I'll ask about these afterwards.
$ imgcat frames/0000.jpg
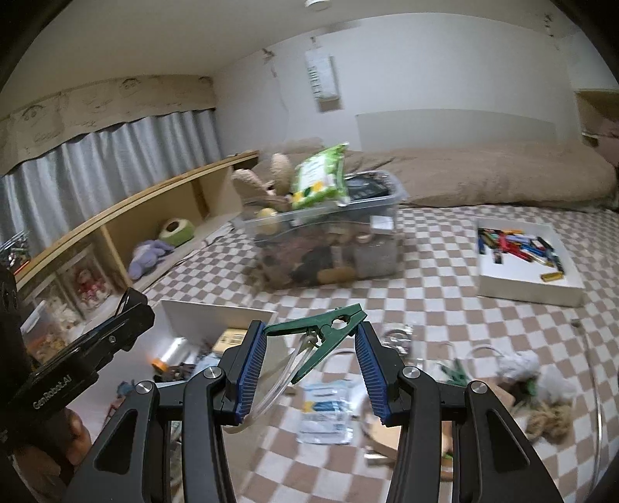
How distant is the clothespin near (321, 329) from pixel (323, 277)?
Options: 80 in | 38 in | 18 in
18 in
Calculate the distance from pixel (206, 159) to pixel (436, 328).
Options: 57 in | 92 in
57 in
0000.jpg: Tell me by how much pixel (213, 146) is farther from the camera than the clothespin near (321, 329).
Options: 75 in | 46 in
46 in
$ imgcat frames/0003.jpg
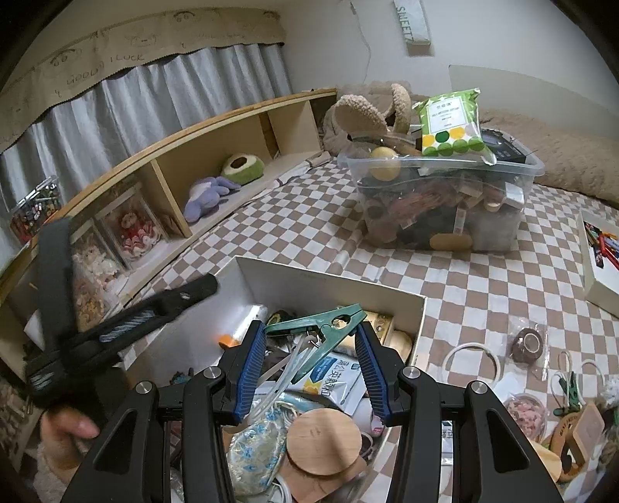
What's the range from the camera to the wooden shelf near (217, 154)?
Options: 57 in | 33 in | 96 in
33 in
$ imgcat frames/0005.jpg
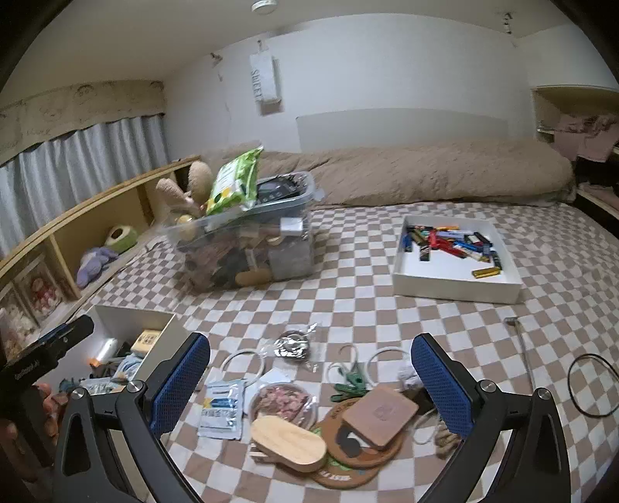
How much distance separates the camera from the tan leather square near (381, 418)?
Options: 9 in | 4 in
9 in
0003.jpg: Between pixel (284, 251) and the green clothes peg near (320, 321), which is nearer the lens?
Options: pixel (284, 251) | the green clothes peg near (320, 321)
the green clothes peg near (320, 321)
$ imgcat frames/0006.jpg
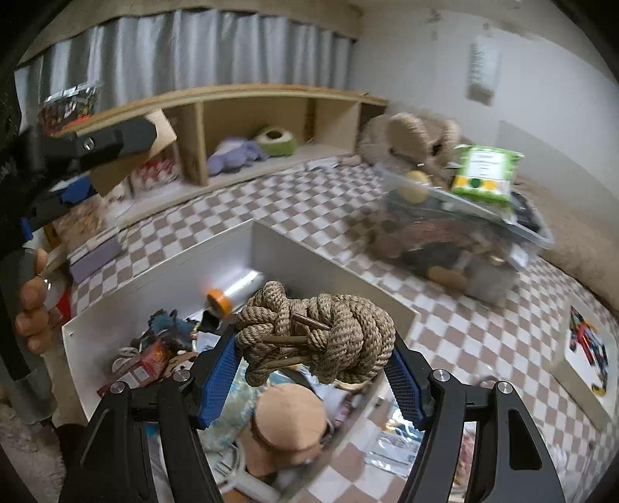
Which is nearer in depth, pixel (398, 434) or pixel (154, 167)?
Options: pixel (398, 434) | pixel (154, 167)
pixel (398, 434)
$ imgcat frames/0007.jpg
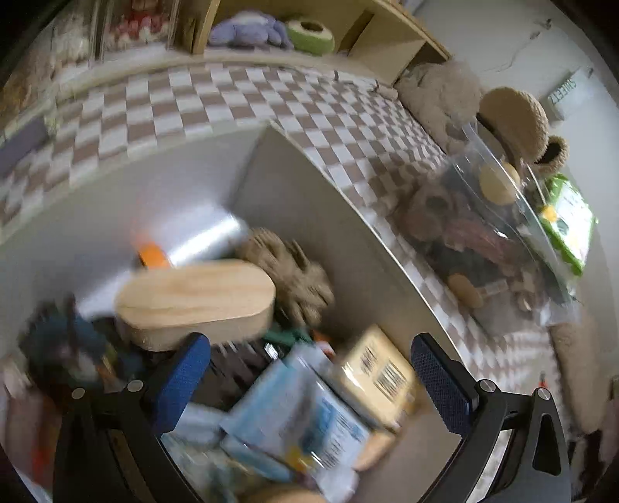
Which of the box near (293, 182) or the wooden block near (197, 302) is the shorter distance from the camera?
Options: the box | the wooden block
the wooden block
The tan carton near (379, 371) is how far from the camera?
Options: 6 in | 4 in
6 in
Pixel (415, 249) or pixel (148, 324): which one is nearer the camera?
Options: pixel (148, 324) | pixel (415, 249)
pixel (148, 324)
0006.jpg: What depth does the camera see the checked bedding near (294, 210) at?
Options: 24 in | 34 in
24 in
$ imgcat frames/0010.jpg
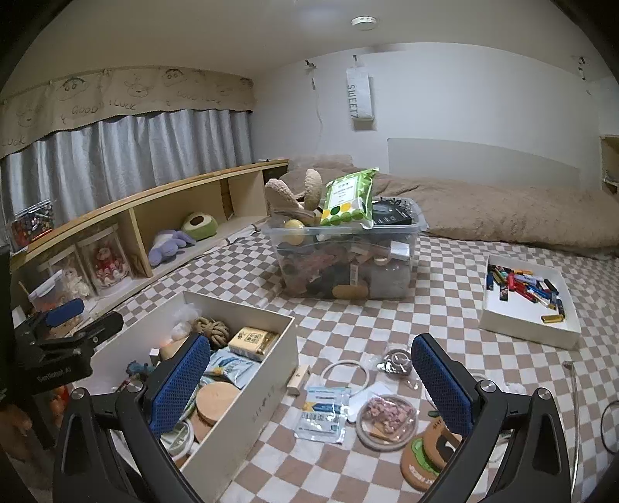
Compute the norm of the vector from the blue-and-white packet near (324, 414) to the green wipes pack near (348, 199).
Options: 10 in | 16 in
16 in
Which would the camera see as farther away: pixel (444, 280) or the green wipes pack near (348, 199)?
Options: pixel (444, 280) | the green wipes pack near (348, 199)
pixel (444, 280)
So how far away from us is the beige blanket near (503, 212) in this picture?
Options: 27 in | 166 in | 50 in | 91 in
27 in
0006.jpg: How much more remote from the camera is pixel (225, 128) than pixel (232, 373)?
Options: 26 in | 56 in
26 in
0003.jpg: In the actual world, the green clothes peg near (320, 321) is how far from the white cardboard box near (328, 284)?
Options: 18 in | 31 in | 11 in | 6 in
6 in
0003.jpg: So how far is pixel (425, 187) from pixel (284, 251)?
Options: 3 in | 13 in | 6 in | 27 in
13 in
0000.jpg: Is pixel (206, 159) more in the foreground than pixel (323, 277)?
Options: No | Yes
No
